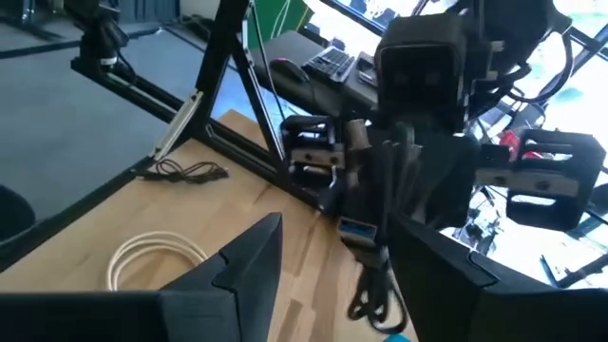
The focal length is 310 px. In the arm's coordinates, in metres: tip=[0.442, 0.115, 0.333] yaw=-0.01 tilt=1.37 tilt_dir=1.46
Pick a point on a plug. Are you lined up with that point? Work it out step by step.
Plug: pixel (356, 228)
Where the gripper would land if lowered vertically: below the image
Error right in the image ≈ 0.018 m
Error up in the image ≈ 0.018 m
Image right, in the arm's axes = (cos(yaw), sin(yaw)) = (cos(-0.01), sin(-0.01)) = (1.000, -0.010)
Image up, in the arm's axes = (-sin(yaw), cos(yaw)) = (0.010, 1.000)
Move = error right × image right + error up × image up = 0.018 × (1.000, -0.010) + 0.018 × (0.010, 1.000) = (0.018, 0.018) m
New position = tip + move = (0.442, 0.115) + (0.018, 0.018) = (0.460, 0.133) m
Length of the move = √(0.018² + 0.018²) = 0.025 m
Lined up (within 0.02 m)? 0.025 ≥ 0.02, so no
